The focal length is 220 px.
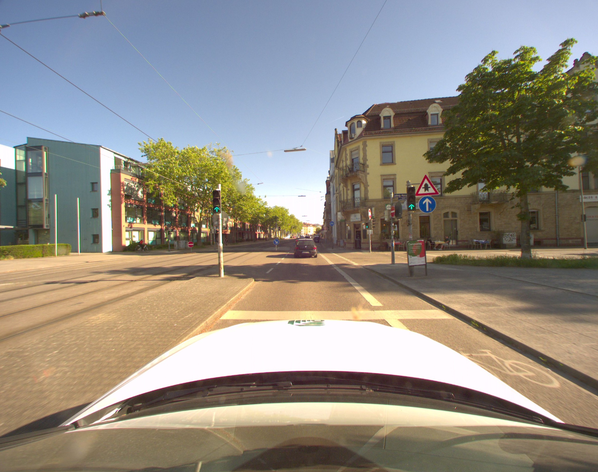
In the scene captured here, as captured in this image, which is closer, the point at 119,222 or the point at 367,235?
the point at 367,235

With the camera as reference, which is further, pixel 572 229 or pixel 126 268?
pixel 572 229

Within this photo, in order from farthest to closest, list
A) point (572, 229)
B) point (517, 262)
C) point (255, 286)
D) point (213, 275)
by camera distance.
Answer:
point (572, 229) → point (517, 262) → point (213, 275) → point (255, 286)

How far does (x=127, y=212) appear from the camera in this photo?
108ft

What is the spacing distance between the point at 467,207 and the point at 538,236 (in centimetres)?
679

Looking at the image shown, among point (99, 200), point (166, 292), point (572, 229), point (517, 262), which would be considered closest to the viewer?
point (166, 292)

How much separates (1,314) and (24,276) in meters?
9.18

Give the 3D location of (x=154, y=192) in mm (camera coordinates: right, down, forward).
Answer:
(-20442, -5738, 30710)

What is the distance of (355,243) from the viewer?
24.4m

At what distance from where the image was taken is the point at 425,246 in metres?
21.3

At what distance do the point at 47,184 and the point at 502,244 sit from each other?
51457 millimetres

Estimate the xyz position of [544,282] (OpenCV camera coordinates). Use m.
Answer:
(6.44, 1.26, 5.97)

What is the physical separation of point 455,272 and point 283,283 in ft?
20.5

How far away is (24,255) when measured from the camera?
20346mm

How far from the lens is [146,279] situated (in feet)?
27.4

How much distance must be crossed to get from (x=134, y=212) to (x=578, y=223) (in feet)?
169

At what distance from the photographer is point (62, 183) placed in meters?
28.2

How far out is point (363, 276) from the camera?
27.8 feet

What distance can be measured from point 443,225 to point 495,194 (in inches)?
218

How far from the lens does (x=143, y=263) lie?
1450 cm

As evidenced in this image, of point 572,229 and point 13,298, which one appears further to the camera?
point 572,229

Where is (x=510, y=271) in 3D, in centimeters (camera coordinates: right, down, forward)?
(722, 126, 777)

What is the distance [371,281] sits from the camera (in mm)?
7396
